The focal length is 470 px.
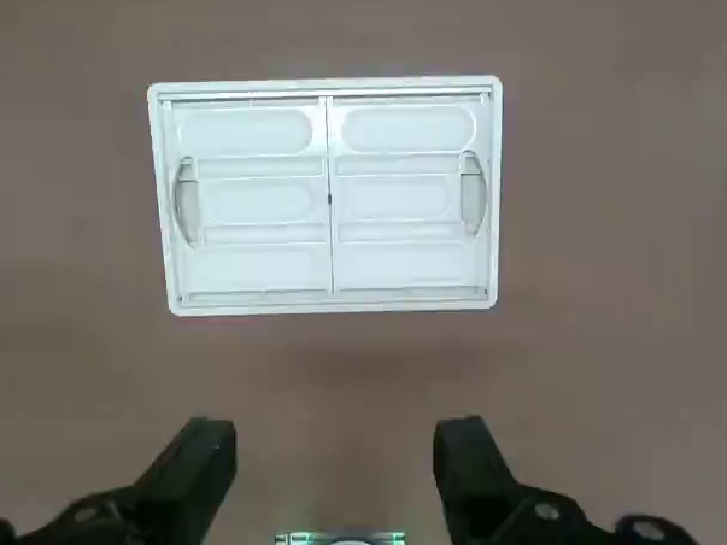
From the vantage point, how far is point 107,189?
0.611 m

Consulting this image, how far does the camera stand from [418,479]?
680mm

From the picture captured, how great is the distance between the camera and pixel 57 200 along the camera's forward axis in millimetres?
611

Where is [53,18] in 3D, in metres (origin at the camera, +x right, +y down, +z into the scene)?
(-0.378, -0.310, 0.574)

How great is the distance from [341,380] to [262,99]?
1.251 ft

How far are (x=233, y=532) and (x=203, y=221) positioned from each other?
1.540ft

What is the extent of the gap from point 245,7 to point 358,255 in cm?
33.4

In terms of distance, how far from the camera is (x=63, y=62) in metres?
0.583

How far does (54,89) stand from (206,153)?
0.215 m

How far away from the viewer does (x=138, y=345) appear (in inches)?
25.40

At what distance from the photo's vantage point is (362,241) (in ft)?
1.932

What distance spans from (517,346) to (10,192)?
708 mm

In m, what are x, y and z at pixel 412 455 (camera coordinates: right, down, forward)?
(0.072, 0.266, 0.673)

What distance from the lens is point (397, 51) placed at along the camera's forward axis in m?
0.582

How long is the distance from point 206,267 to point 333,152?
8.49 inches

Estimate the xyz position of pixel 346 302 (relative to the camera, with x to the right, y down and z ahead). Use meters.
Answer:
(-0.021, 0.038, 0.594)

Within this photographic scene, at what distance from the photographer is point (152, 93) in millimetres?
547

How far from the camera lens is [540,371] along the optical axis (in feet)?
2.137
